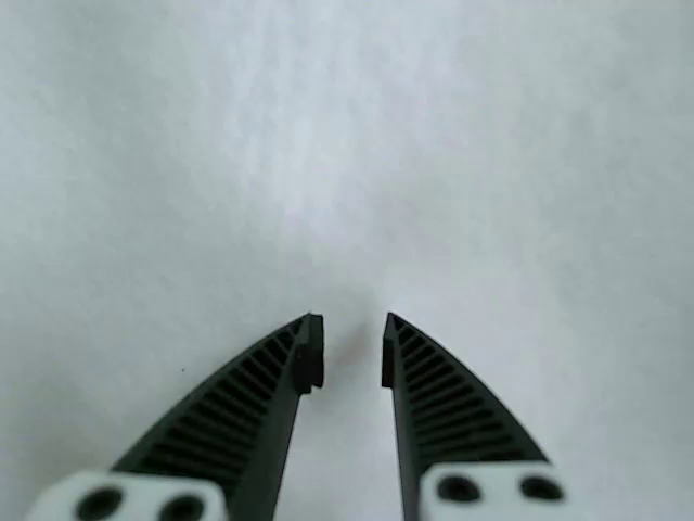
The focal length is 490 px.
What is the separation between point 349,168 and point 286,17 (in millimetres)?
45

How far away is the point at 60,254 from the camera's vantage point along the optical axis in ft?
0.493

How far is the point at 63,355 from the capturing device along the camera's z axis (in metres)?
0.151

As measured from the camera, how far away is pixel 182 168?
0.470ft

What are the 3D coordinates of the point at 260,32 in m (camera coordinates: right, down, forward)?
(-0.024, -0.064, 0.138)

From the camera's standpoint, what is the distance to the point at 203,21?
0.462 feet

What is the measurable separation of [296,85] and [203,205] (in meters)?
0.044

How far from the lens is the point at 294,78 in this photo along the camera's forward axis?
13.9cm

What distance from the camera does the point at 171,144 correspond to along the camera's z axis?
0.143 metres

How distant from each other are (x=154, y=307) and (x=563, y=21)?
137 mm

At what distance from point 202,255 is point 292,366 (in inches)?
1.96

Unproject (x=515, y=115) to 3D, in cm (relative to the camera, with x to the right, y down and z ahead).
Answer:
(4.5, -3.8, 13.1)

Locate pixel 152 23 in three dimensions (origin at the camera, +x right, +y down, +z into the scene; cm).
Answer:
(-5.7, -6.9, 14.3)

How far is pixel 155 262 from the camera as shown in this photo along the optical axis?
14.6cm

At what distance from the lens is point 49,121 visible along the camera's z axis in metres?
0.149

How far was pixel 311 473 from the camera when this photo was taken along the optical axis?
14.1 cm

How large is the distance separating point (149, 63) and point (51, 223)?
0.186ft

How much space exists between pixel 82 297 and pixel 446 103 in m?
0.121
